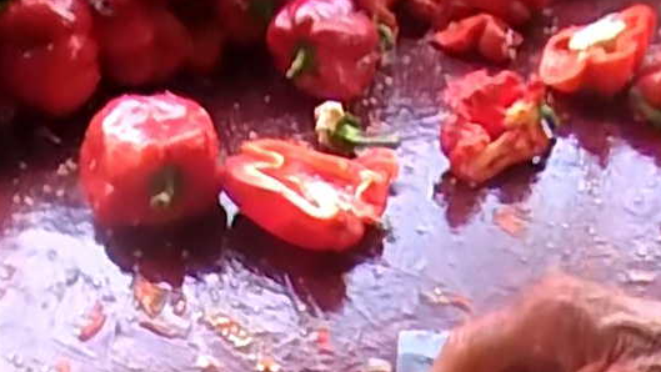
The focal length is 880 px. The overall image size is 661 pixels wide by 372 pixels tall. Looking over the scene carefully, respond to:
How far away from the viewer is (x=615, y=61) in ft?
2.474

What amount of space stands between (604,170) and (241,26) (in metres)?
0.358

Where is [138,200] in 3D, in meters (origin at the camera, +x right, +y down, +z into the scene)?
(-0.139, 0.010, 0.636)

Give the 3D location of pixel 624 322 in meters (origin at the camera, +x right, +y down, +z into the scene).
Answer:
(0.109, 0.051, 0.328)

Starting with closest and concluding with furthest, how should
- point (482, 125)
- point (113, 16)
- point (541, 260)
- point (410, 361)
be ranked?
1. point (410, 361)
2. point (541, 260)
3. point (482, 125)
4. point (113, 16)

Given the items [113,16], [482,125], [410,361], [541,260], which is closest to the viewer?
[410,361]

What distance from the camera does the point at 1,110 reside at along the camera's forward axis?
75.4cm

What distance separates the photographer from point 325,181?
2.187ft

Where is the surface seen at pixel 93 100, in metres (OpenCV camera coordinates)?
(-0.212, -0.077, 0.787)

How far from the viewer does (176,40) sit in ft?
2.743

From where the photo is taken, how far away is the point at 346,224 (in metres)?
0.633

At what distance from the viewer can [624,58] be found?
0.754m

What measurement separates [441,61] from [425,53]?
0.031 m

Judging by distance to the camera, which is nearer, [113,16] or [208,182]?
[208,182]

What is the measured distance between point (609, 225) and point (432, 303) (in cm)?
15.7

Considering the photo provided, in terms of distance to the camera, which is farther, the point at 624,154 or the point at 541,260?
the point at 624,154

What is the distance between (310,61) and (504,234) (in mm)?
243

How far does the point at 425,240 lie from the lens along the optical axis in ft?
2.152

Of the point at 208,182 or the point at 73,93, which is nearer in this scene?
the point at 208,182

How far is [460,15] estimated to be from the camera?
85.4cm

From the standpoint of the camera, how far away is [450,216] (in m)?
0.684

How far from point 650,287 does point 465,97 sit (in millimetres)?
202

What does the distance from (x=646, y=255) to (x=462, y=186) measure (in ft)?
0.479
